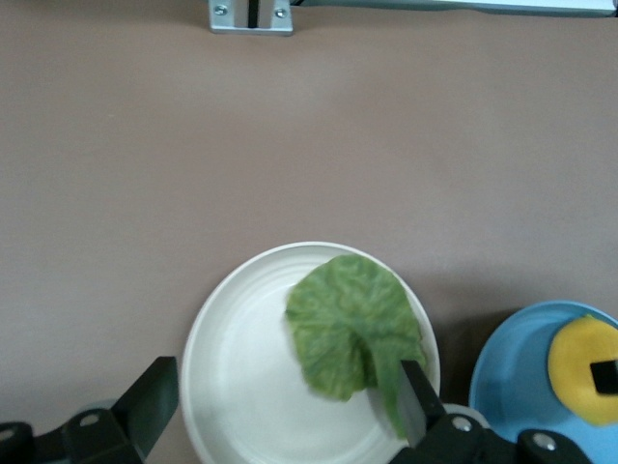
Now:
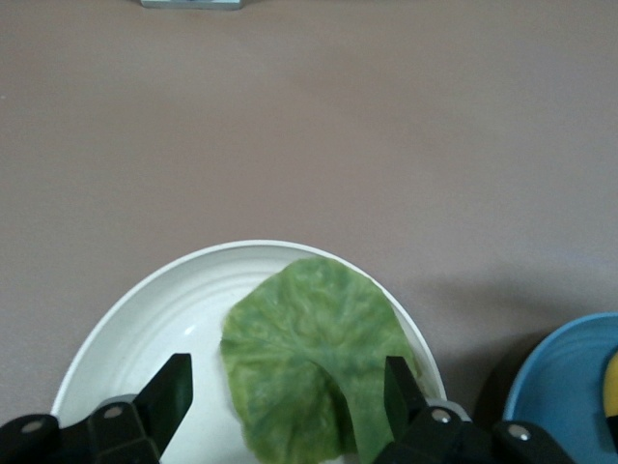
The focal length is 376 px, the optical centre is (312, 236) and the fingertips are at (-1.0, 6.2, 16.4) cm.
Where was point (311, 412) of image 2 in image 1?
[347, 360]
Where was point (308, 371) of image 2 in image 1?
[345, 333]
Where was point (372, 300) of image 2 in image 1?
[392, 287]
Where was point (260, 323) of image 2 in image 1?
[312, 299]
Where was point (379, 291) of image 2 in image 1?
[396, 280]
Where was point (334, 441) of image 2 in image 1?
[361, 379]
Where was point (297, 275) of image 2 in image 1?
[340, 266]
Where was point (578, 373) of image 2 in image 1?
[533, 341]
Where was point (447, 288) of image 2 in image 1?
[443, 276]
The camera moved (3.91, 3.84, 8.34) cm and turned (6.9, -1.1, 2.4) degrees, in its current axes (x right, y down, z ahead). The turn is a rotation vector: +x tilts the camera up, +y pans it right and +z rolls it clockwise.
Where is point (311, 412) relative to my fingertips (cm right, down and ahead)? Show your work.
Match in image 1: (347, 360)
Lens distortion: small
Without the rotation = (347, 360) rotated by (-6.9, 1.1, -2.4) degrees = (363, 411)
Shift in x = 363 − 311 = 52 px
Pixels from centre = 363 − 312 = 51 px
Depth = (focal length × move right − pixels from centre × move ahead) / shift = (376 × 3.91 − 51 × 8.34) / 52 = (1470.16 − 425.34) / 52 = 1044.82 / 52 = 20.1 cm
Right of the camera = (x − centre x) × depth / focal length = (311 − 312) × 20.1 / 376 = -0.1 cm
Down from the camera = (y − centre y) × depth / focal length = (412 − 236) × 20.1 / 376 = 9.4 cm
From the fingertips = (right, down, depth) − fingertips = (-0.1, 9.4, 20.1) − (-1.0, 6.2, 16.4) = (0.9, 3.2, 3.7) cm
Between the fingers? no
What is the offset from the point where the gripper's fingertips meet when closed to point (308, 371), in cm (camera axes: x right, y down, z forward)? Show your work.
Match in image 1: (345, 333)
Lens distortion: small
Without the rotation = (345, 333) rotated by (-6.9, 1.1, -2.4) degrees = (359, 382)
Shift in x = 359 − 308 = 51 px
Pixels from centre = 359 − 312 = 47 px
Depth = (focal length × move right − pixels from centre × move ahead) / shift = (376 × 3.91 − 47 × 8.34) / 51 = (1470.16 − 391.98) / 51 = 1078.18 / 51 = 21.1 cm
Right of the camera = (x − centre x) × depth / focal length = (308 − 312) × 21.1 / 376 = -0.2 cm
Down from the camera = (y − centre y) × depth / focal length = (371 − 236) × 21.1 / 376 = 7.6 cm
From the fingertips = (right, down, depth) − fingertips = (-0.2, 7.6, 21.1) − (-1.0, 6.2, 16.4) = (0.8, 1.4, 4.7) cm
Between the fingers? no
